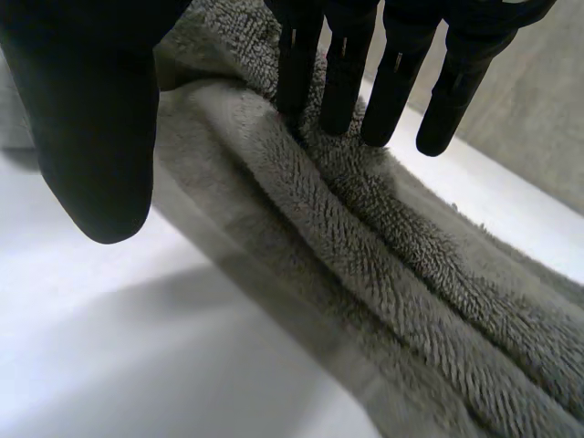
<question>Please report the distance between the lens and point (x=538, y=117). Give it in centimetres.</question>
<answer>Looks like 54.5 centimetres.</answer>
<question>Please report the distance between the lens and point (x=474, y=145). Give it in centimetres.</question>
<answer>Looks like 61.3 centimetres.</answer>
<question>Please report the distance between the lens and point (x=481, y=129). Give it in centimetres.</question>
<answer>Looks like 60.2 centimetres.</answer>
